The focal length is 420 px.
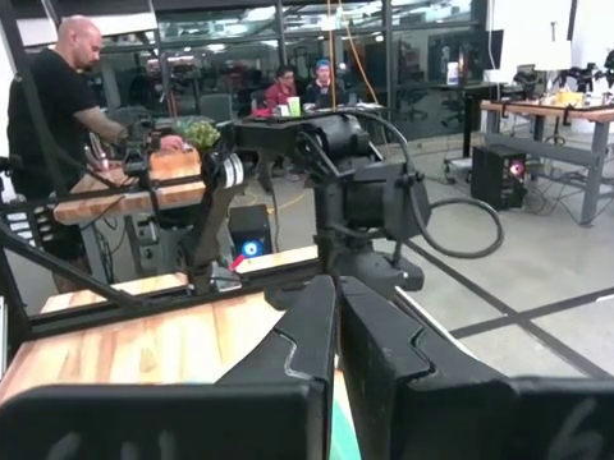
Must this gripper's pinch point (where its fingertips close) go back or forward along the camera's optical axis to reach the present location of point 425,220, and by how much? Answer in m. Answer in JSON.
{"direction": "forward", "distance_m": 0.316}

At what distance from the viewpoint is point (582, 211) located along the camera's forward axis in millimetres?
3149

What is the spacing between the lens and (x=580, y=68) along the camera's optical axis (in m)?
3.210

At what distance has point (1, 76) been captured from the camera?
3.540m

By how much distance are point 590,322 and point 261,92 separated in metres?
3.834

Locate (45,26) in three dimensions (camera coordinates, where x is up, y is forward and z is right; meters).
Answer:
(1.676, 3.356, -2.149)

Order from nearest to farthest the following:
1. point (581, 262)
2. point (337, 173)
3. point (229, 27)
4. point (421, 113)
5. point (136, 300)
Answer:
point (337, 173) < point (136, 300) < point (581, 262) < point (229, 27) < point (421, 113)

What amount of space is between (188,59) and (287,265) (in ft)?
13.677

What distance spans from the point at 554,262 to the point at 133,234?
8.773ft

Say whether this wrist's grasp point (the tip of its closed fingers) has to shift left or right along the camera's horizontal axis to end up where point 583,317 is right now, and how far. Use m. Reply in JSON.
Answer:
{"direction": "right", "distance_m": 1.394}

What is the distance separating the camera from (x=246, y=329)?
803 mm

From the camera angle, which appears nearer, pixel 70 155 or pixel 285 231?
pixel 70 155

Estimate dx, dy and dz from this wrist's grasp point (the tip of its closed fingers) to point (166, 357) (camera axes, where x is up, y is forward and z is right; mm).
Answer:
(-209, 631, -259)

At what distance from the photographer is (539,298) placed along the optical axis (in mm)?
2312

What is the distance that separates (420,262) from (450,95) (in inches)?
119.64

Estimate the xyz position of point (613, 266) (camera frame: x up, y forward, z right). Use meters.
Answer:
(-0.224, 2.563, 1.882)

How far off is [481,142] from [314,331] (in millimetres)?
4122

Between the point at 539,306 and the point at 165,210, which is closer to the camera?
the point at 165,210

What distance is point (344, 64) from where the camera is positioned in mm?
4761

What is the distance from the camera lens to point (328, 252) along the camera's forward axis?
467 mm

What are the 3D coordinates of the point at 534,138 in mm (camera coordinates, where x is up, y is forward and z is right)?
(780, 3555, 1936)

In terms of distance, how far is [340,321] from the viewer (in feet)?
0.311

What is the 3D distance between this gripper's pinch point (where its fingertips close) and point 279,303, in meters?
0.350

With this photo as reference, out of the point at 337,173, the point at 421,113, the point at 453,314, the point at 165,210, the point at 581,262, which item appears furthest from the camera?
the point at 421,113

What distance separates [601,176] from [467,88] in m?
1.366

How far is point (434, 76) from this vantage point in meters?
4.965

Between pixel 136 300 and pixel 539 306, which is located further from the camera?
pixel 539 306
